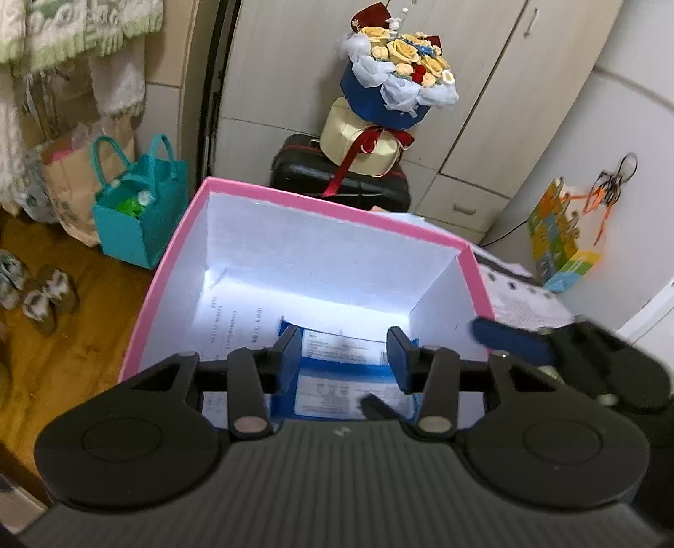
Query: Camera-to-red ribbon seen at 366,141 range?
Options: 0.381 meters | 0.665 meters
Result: 0.665 meters
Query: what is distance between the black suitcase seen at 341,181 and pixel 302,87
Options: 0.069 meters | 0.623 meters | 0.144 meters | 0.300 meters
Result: 0.300 meters
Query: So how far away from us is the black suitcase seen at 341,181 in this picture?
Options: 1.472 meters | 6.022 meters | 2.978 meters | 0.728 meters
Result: 0.728 meters
